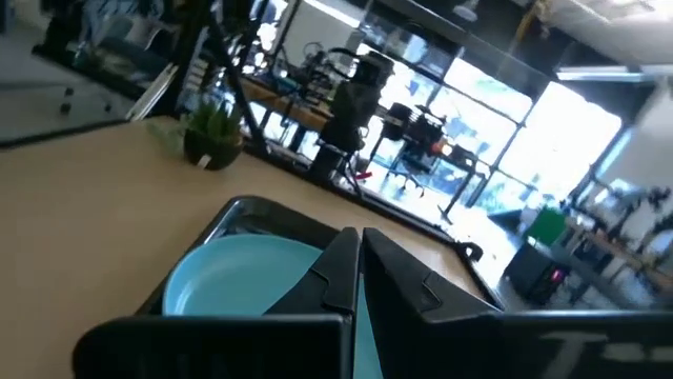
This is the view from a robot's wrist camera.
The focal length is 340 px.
the point at [555, 103] z distance from camera - 3.76 m.
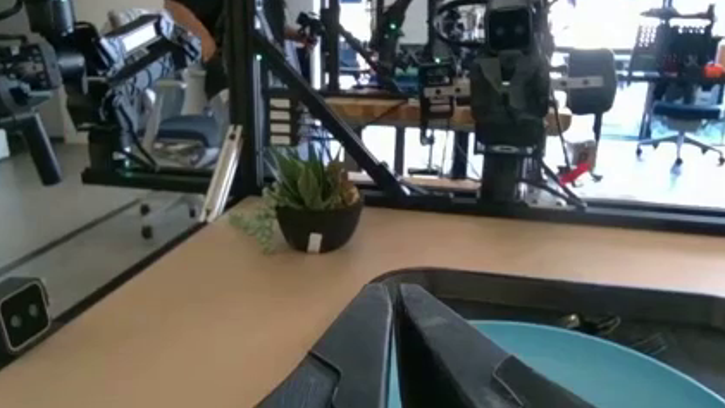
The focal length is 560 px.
the point at [706, 314] z distance from camera - 0.52 m.
